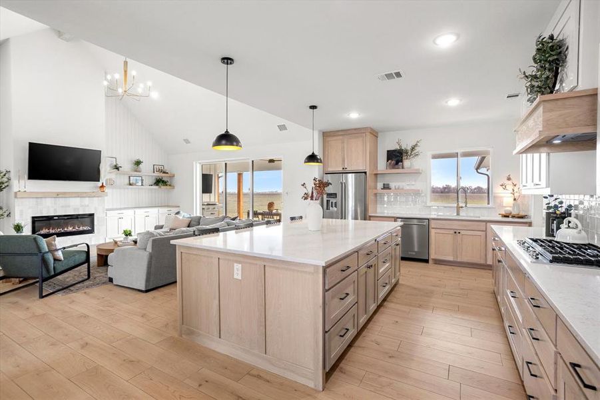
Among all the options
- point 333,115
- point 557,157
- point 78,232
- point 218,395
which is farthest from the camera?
point 78,232

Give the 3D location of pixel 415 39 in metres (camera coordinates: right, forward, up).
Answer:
(1.00, 2.56, 1.39)

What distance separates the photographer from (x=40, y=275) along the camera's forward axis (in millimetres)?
3643

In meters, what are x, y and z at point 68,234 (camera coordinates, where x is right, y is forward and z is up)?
(-5.30, 6.75, -0.78)

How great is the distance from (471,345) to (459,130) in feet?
14.8

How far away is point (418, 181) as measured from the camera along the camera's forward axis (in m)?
6.20

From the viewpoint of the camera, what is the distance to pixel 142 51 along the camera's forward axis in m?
2.78

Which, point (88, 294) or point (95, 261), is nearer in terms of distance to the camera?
point (88, 294)

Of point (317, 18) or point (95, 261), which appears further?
point (95, 261)

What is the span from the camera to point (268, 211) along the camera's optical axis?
7969 millimetres

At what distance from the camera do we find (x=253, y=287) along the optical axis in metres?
2.26

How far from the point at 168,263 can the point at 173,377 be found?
228 cm

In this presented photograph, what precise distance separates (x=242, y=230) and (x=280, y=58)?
73.9 inches

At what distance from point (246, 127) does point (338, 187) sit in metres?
2.92

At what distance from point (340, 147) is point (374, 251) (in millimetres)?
3521

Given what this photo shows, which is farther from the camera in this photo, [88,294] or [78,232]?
[78,232]

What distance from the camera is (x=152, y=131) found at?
901 centimetres

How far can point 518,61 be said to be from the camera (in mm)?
2971

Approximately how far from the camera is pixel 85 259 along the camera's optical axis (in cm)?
441

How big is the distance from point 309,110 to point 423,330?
350cm

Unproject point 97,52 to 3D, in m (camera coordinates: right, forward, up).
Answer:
(-4.81, 7.00, 3.50)

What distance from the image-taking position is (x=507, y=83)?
3588 mm

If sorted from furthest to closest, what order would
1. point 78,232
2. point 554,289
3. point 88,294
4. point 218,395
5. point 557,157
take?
point 78,232 → point 88,294 → point 557,157 → point 218,395 → point 554,289
